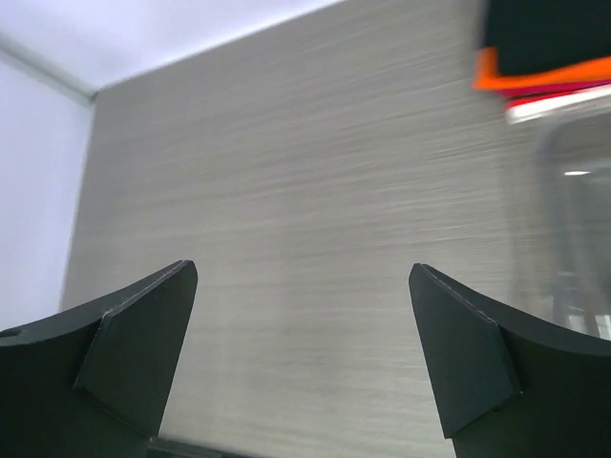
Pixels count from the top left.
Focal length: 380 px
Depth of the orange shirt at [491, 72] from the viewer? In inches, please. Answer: About 16.9in.
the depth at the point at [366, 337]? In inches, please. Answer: It's about 18.8in away.
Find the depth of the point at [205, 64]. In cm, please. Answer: Somewhere near 73.6cm.
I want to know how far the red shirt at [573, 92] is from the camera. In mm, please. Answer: The depth is 416mm.
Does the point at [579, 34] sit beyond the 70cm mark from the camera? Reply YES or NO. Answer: NO
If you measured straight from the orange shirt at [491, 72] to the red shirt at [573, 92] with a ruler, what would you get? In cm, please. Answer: Close to 9.1cm.
